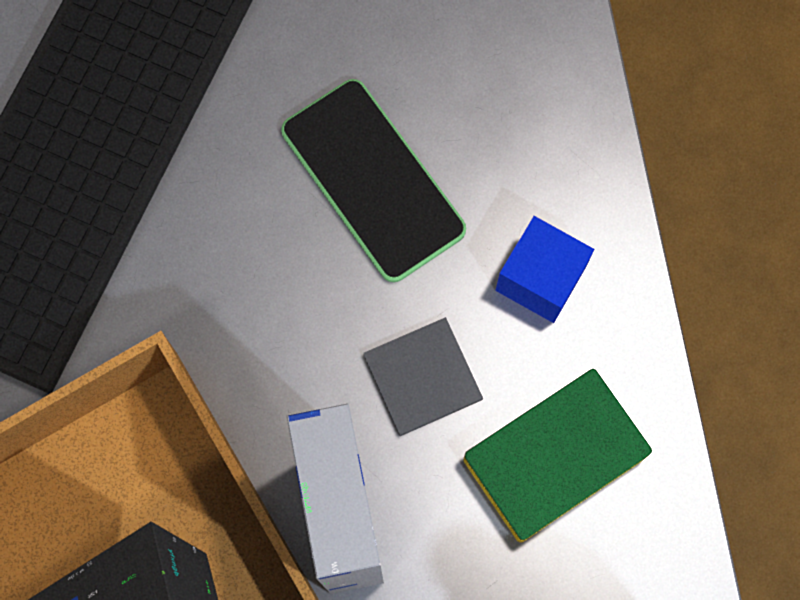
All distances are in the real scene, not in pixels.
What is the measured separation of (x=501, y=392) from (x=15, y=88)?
430mm

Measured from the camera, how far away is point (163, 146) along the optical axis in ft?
3.640

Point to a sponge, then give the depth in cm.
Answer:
(557, 454), 104.2 cm

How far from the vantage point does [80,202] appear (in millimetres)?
1096

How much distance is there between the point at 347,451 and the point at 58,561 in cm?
28.3

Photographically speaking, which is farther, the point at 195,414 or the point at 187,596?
the point at 195,414

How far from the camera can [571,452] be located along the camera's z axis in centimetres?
104.2

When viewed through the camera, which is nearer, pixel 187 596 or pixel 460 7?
pixel 187 596

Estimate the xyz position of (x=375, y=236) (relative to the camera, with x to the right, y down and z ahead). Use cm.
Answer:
(-1.8, -4.7, 109.9)

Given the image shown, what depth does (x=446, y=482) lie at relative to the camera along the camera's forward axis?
3.489 ft

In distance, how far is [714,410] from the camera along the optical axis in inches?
70.39

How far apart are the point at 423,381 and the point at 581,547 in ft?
0.532

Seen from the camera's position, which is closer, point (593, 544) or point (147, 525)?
point (147, 525)

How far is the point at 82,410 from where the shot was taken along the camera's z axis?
105.7cm

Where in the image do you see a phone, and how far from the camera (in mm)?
(373, 180), 1109 mm

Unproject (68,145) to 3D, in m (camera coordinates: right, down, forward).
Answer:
(-0.246, -0.115, 1.107)

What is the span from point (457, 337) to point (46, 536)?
0.325m

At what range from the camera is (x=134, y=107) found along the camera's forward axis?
1.114 m

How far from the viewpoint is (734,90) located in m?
1.887
